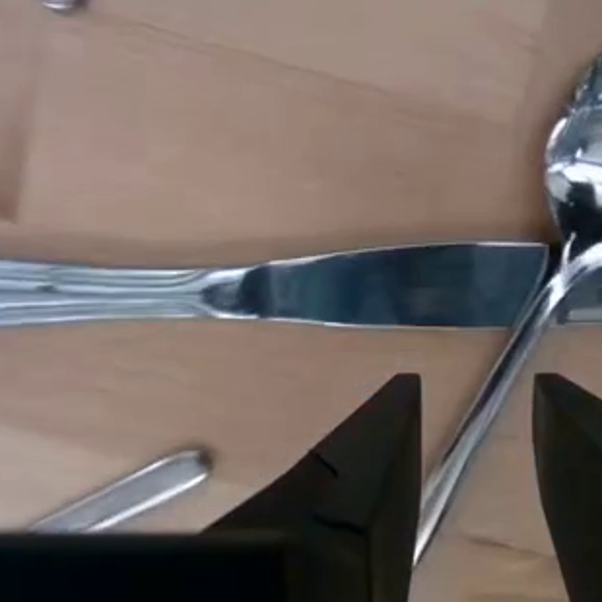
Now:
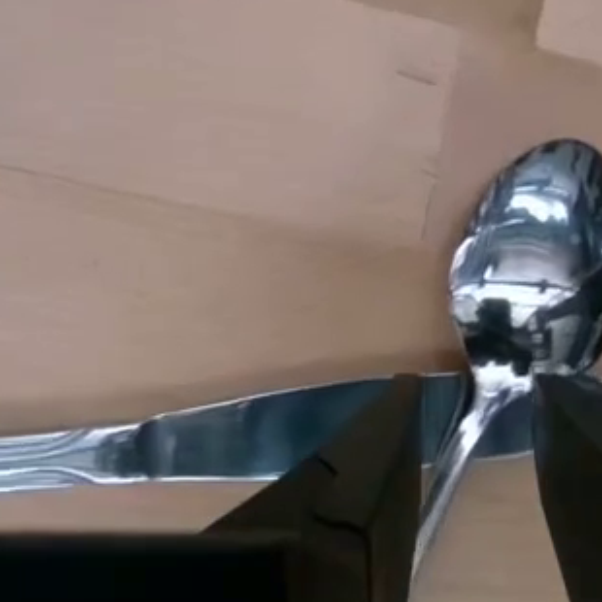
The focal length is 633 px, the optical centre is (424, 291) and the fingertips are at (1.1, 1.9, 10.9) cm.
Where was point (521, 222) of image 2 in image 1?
out of view
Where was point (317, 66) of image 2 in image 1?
out of view
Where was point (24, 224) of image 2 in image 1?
[155, 78]
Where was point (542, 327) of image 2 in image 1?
out of view
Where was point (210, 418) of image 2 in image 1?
[315, 270]
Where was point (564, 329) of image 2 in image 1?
out of view
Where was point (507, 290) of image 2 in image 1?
[596, 171]
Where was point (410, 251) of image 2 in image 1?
[507, 125]
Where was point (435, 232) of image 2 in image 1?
[534, 107]
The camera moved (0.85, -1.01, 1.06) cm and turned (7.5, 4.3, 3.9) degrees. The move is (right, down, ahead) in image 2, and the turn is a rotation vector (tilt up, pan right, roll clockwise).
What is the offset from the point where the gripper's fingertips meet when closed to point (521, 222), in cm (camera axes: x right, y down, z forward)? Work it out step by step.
In image 1: out of view, so can't triangulate
Estimated depth ≈ 12.4 cm
Right of the camera = (x − centre x) × depth / focal length = (521 − 424) × 12.4 / 633 = 1.9 cm
Down from the camera = (y − centre y) × depth / focal length = (222 − 291) × 12.4 / 633 = -1.4 cm
From the fingertips = (right, down, depth) − fingertips = (1.9, -1.4, 12.4) − (1.1, 1.9, 10.9) = (0.8, -3.3, 1.5) cm
Between the fingers? no
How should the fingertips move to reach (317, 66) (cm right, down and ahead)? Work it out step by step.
In image 1: out of view, so can't triangulate
Estimated depth ≈ 12.6 cm
Right of the camera = (x − centre x) × depth / focal length = (317 − 424) × 12.6 / 633 = -2.1 cm
Down from the camera = (y − centre y) × depth / focal length = (66 − 291) × 12.6 / 633 = -4.5 cm
From the fingertips = (right, down, depth) − fingertips = (-2.1, -4.5, 12.6) − (1.1, 1.9, 10.9) = (-3.2, -6.4, 1.7) cm
Between the fingers? no
